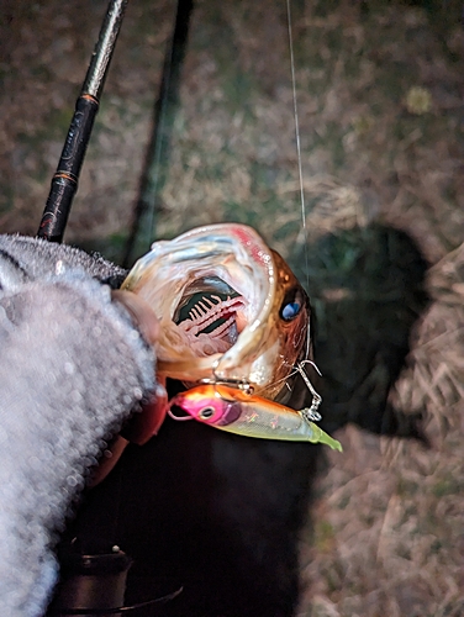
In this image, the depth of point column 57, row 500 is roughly thirty-one centimetres.
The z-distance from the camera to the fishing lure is thirty-six centimetres.
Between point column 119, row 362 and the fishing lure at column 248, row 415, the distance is seven centimetres.
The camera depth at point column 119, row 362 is thirty-two centimetres.
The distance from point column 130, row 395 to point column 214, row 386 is four centimetres.
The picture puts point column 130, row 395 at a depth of thirty-two centimetres.
